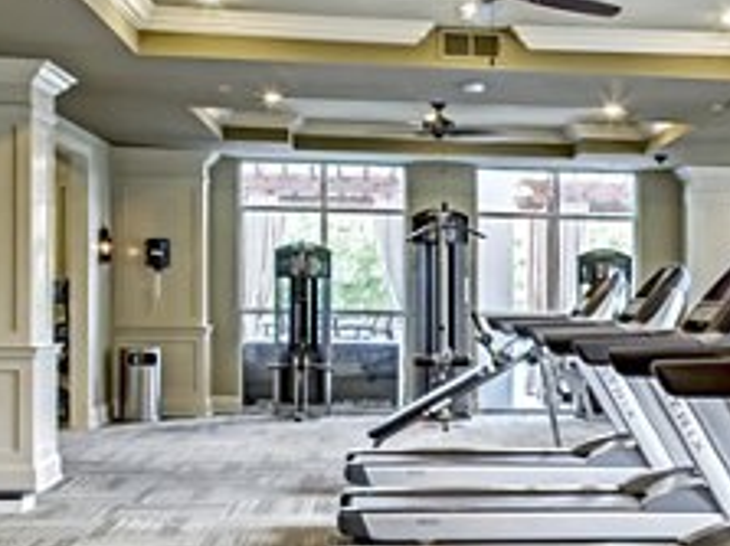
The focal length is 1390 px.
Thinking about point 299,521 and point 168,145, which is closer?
point 299,521

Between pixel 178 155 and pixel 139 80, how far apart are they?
176 inches

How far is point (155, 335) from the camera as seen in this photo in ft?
44.6

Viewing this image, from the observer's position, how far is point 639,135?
12753 millimetres

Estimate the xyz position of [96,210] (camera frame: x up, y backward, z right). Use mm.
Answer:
(519, -12554, -2278)

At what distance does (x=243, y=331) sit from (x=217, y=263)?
2.41 ft

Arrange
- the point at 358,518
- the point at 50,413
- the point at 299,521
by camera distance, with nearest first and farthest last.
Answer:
the point at 358,518
the point at 299,521
the point at 50,413

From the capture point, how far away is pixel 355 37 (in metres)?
8.18

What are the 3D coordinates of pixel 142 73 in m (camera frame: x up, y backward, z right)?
(1.17, -8.66, -1.29)

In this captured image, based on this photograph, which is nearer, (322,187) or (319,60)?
(319,60)

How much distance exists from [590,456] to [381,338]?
7.10 metres

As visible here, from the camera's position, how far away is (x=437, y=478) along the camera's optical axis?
7046mm

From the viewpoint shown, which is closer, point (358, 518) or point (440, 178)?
point (358, 518)

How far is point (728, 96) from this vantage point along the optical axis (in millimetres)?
8768

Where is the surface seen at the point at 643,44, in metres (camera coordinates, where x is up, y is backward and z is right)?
(1.36, -8.19, 1.65)

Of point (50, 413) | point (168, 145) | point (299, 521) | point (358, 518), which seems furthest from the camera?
point (168, 145)

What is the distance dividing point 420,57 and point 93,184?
4925mm

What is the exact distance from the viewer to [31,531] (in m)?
6.83

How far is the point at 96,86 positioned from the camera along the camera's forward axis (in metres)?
9.27

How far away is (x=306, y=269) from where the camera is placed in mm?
13667

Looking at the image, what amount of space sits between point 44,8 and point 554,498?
3.24m

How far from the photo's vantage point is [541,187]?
1459 centimetres

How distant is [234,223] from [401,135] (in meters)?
2.09
